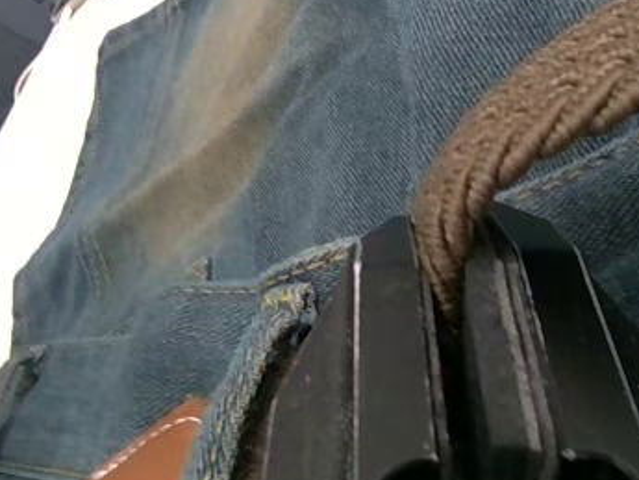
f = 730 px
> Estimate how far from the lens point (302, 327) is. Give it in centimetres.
11.2 cm.
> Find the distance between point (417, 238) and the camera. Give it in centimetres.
7.7 cm.
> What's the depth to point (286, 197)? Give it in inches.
6.9 in.
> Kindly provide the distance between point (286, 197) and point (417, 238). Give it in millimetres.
101 mm.
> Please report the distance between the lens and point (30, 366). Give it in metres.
0.306 m.
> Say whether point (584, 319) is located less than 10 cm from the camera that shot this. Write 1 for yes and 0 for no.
1
